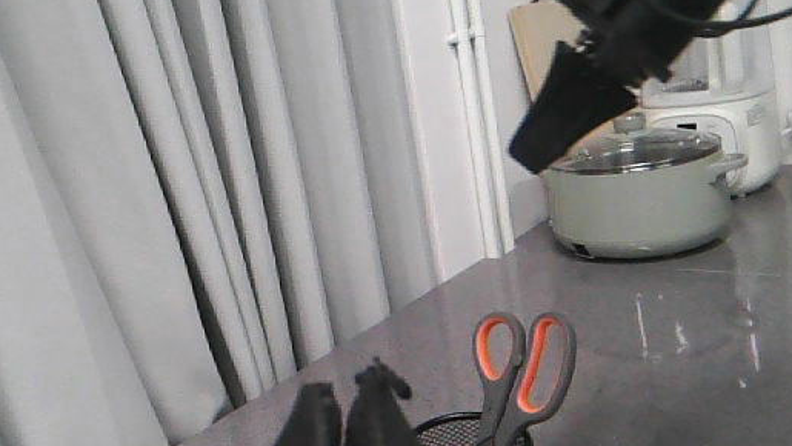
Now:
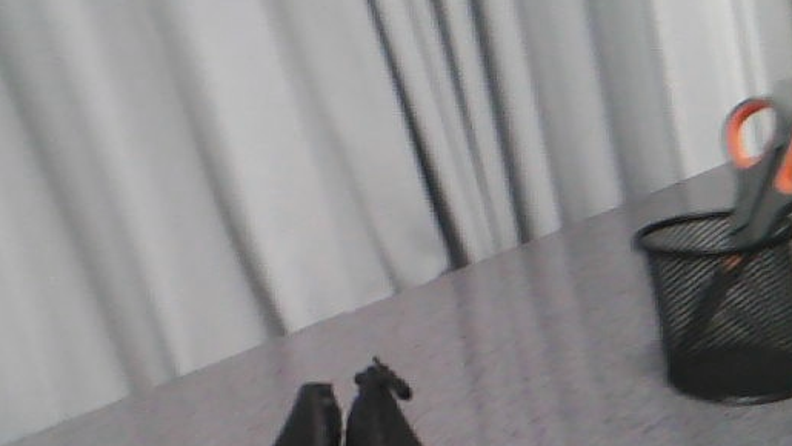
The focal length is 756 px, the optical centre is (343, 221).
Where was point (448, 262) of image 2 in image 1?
[225, 401]
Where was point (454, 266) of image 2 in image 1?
[231, 406]
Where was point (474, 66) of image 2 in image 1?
[246, 201]
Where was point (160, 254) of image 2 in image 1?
out of view
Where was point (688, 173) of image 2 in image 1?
[443, 275]
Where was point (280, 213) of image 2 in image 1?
[42, 388]
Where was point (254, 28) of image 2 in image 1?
[7, 194]
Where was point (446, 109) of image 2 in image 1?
[220, 249]
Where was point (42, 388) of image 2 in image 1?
out of view
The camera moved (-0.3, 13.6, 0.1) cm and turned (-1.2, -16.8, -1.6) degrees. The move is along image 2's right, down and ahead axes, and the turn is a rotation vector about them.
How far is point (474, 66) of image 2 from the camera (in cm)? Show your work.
Same point in image 1: (246, 201)
Lens distortion: small
With the camera's turn undone = (246, 201) rotated by (1.2, 16.8, 1.6) degrees = (470, 185)
Shift in y = 185 - 66 = 119 px
Pixels from centre = 185 - 221 = -36 px
Depth = (focal length * move down - pixels from centre * move ahead) / shift = (756 * 13.6 - (-36) * 0.1) / 119 = (10281.6 - (-3.6)) / 119 = 10285.2 / 119 = 86.4 cm
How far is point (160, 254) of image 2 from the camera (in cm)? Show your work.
Same point in image 1: out of view, so can't triangulate
Depth by eye: about 67.0 cm
